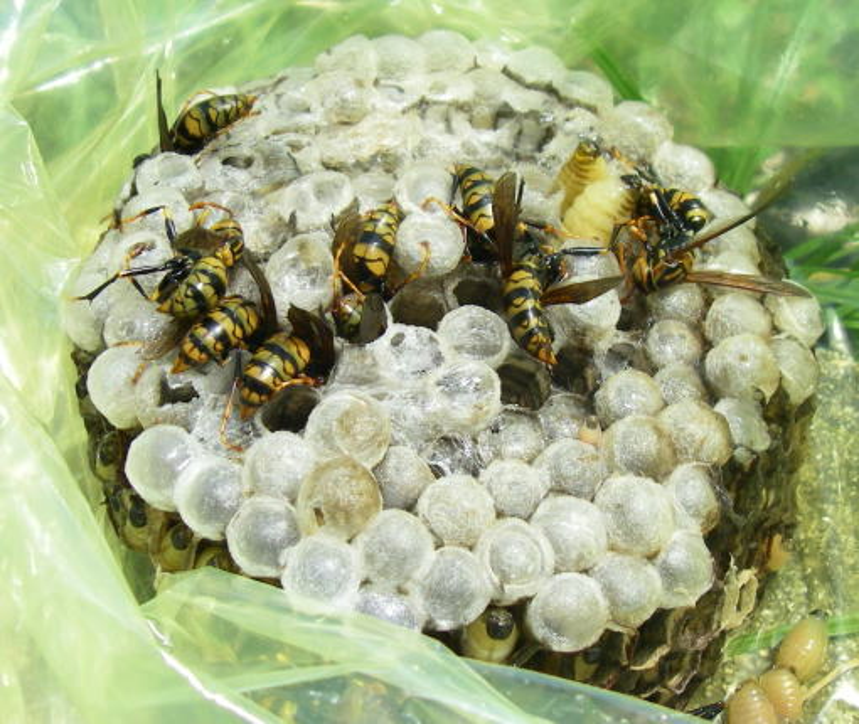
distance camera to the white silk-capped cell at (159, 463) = 13.7 centimetres
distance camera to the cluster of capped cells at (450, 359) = 14.0 centimetres
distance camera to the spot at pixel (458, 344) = 14.1 centimetres
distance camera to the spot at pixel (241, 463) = 13.7 centimetres
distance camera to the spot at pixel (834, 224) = 18.2 centimetres
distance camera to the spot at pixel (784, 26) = 17.0 centimetres
